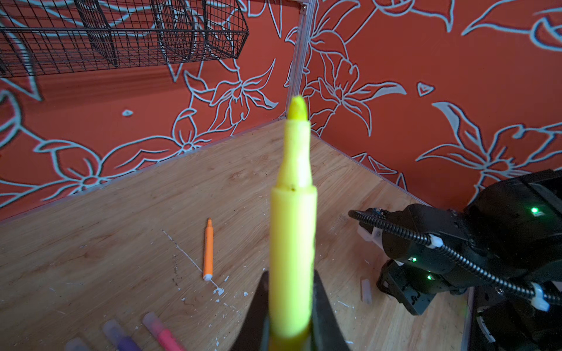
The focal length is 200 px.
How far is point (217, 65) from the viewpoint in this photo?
1.834 feet

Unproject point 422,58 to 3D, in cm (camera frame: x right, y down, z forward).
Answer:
(36.6, -27.6, 52.5)

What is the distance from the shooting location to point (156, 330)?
0.934 feet

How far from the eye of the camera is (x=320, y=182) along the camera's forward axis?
1.903ft

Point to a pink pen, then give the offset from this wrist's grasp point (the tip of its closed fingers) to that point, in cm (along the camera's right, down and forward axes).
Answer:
[161, 331], offset (-18.0, 17.0, 19.2)

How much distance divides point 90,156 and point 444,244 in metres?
0.656

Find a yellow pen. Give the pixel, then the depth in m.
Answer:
(293, 218), 0.057 m

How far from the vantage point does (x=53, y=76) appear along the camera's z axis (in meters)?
0.350

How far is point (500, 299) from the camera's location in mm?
396

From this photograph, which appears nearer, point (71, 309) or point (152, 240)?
point (71, 309)

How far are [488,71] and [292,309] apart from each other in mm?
661

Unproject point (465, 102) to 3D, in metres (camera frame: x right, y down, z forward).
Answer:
(0.459, -0.158, 0.502)

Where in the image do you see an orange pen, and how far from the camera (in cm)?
(208,249), 37.8 cm

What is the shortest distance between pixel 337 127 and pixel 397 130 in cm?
21.6

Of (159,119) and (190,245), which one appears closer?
(190,245)

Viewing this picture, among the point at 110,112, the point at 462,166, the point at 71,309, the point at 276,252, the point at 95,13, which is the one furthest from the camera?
the point at 462,166

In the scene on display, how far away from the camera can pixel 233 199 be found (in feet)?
1.605

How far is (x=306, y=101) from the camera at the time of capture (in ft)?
2.716

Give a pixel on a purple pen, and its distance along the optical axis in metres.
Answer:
(120,334), 0.279 metres

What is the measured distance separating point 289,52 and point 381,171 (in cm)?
53.2

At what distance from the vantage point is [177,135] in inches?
22.48
